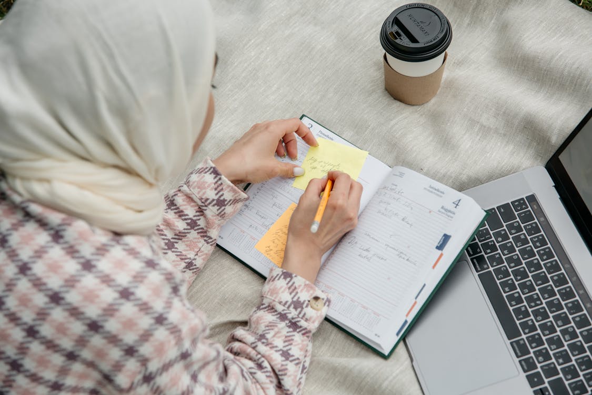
camera depth of the cardboard cup sleeve at (412, 84) = 1065 millimetres
the yellow sticky note at (330, 161) depth estimate = 1072 millimetres
lens-to-keyboard key at (500, 305) distance = 943 millimetres
estimated depth of the open planner notebook at (369, 250) = 991 millimetres
the spot at pixel (497, 89) depth = 1086 millimetres
